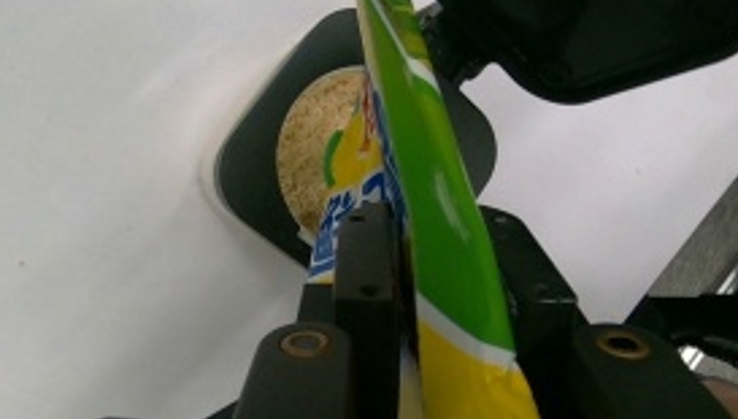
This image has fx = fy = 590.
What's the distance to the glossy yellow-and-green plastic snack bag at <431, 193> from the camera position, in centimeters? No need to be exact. 8 cm
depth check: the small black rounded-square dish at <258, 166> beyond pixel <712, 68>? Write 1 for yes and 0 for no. 0
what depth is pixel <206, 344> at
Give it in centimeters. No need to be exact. 24 cm
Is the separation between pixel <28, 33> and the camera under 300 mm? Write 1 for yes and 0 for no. 1
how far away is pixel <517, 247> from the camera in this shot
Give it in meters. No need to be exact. 0.10 m
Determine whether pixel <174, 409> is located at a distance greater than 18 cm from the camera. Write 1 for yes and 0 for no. 1
